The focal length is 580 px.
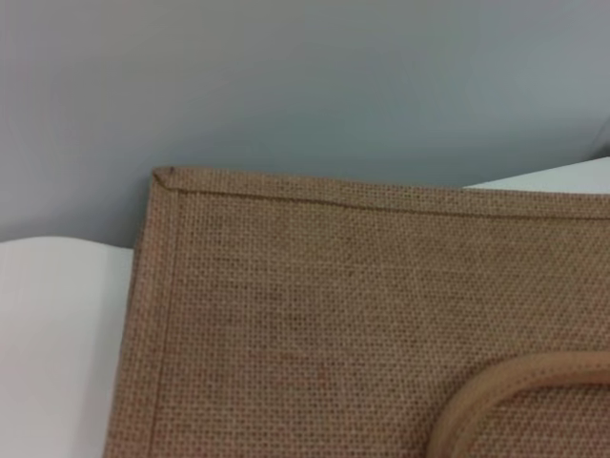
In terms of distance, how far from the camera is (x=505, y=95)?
33.1 cm

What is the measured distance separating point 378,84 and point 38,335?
0.662 feet

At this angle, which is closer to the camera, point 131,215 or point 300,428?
point 300,428

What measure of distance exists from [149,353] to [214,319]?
0.101 ft

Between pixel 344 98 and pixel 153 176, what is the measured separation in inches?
4.11

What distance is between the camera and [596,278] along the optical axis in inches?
11.61

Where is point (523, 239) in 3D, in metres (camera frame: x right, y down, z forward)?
(0.117, 0.004, 0.305)

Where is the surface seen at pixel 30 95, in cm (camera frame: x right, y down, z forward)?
(-11.3, -5.7, 24.8)

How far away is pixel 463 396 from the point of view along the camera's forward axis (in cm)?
24.1

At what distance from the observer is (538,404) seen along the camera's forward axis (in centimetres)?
24.9

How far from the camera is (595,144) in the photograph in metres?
0.388

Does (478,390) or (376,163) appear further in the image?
(376,163)

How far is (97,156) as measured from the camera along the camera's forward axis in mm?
280

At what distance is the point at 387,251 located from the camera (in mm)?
287

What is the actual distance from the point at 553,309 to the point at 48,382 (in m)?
0.230

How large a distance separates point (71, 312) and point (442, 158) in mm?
226

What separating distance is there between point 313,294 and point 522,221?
0.415 ft

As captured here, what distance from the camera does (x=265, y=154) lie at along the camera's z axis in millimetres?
310

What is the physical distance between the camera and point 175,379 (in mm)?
233

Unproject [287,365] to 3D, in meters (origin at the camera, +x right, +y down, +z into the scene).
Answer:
(-0.005, 0.056, 0.242)
